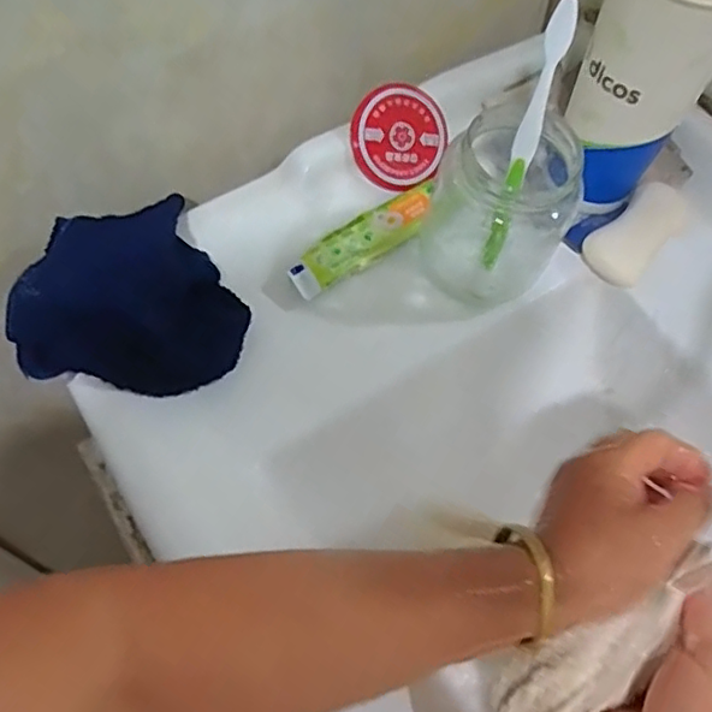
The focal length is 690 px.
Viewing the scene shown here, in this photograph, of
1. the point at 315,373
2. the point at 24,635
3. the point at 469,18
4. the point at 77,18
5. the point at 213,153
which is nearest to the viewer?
the point at 24,635

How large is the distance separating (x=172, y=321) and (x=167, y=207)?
9.3cm

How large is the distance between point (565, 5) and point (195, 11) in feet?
0.681

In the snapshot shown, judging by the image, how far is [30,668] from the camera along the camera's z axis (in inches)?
7.90

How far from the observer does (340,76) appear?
1.650 ft

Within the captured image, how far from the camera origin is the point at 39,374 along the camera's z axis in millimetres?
399

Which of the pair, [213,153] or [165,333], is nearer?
[165,333]

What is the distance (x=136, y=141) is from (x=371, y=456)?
0.253 m

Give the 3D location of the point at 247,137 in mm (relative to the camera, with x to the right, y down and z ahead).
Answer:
(-77, -155, 493)

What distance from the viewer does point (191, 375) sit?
41.1cm

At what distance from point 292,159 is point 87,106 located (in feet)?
0.442

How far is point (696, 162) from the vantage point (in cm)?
50.3

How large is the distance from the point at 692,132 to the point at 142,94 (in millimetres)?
381

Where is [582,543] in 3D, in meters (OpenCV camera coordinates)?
(0.104, 0.086, 0.318)

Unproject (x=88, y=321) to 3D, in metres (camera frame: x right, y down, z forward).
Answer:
(-0.148, -0.019, 0.382)

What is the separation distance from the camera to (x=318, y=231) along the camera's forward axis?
46.9 cm

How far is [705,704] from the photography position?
10.98 inches

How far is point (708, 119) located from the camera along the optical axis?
49.2cm

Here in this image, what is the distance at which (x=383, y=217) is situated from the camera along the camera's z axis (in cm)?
46.8

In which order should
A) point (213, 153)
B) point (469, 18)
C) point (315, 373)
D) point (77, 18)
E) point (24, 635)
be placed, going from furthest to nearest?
point (469, 18)
point (213, 153)
point (315, 373)
point (77, 18)
point (24, 635)

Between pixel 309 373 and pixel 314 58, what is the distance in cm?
22.0

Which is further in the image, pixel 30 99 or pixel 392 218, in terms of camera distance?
pixel 392 218

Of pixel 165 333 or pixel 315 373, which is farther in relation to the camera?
pixel 315 373
